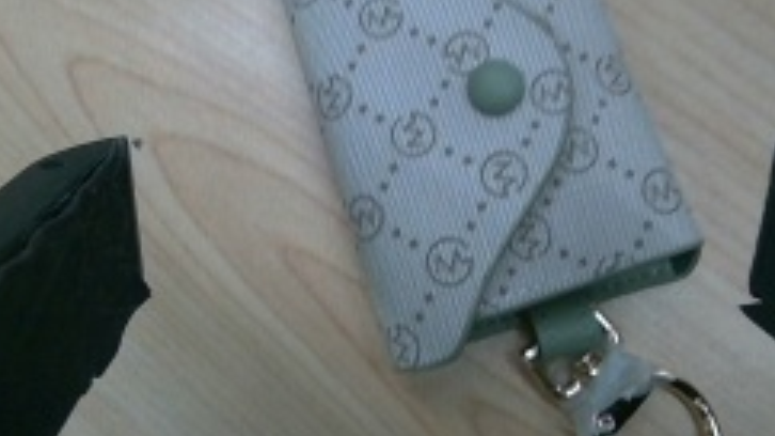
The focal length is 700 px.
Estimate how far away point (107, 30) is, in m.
0.163
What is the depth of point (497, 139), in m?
0.130
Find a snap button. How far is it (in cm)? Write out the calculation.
Position in the image: (497, 88)
Endpoints: (475, 107), (514, 68)
Size in pixels = √((514 − 475)² + (107 − 68)²) = 55 px
Actual size ≈ 1.0 cm
Distance from the camera = focal length × actual size / size in pixels = 700 × 1.0 / 55 = 12.7 cm
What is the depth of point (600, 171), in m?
0.132
